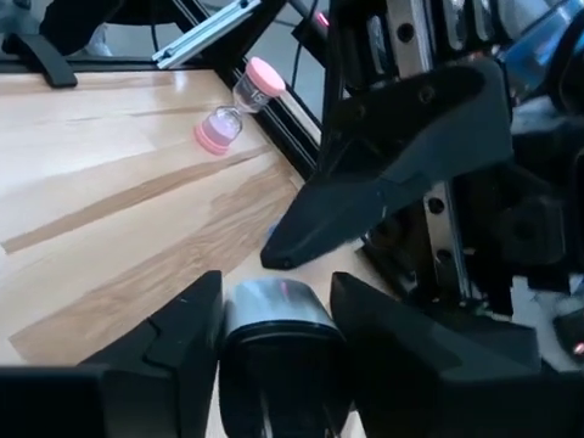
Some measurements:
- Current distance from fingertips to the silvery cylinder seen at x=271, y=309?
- 0.021 metres.
